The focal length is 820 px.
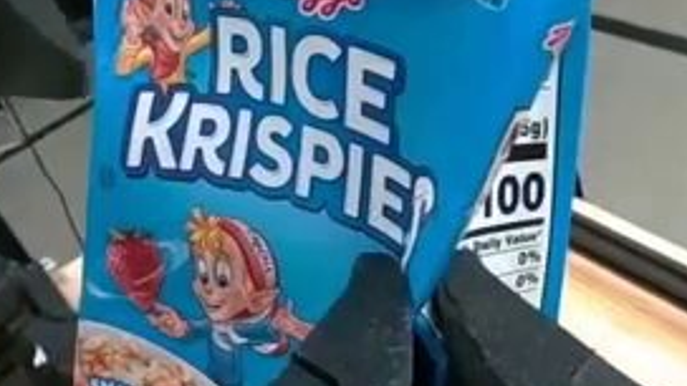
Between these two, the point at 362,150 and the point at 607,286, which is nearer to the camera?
the point at 362,150

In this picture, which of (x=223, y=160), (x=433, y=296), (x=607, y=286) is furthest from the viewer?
(x=607, y=286)

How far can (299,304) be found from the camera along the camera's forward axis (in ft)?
0.38

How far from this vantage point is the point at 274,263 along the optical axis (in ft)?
0.39

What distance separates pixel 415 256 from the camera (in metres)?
0.10

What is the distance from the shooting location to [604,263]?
0.58 m

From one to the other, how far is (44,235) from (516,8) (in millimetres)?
2515

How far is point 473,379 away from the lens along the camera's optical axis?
0.07 meters

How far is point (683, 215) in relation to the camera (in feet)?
5.96

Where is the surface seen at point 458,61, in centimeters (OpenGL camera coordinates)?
(1.4, 1.6, -9.7)

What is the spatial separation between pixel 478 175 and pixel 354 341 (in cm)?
2.9

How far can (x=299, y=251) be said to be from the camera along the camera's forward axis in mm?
115

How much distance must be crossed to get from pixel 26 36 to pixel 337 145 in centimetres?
12.2

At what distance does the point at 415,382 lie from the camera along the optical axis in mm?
90

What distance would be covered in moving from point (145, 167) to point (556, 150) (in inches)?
2.40

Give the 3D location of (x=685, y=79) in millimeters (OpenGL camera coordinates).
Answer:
(923, 308, -2194)

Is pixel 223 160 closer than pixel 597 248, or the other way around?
pixel 223 160

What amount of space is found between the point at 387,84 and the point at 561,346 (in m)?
0.04

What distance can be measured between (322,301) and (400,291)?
24 mm

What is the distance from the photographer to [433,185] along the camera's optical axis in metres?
0.10

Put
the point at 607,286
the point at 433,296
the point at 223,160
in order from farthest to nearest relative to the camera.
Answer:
the point at 607,286 > the point at 223,160 > the point at 433,296

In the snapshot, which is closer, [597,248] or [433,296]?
[433,296]

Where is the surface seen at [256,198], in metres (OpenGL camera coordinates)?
(-0.012, -0.001, -0.117)
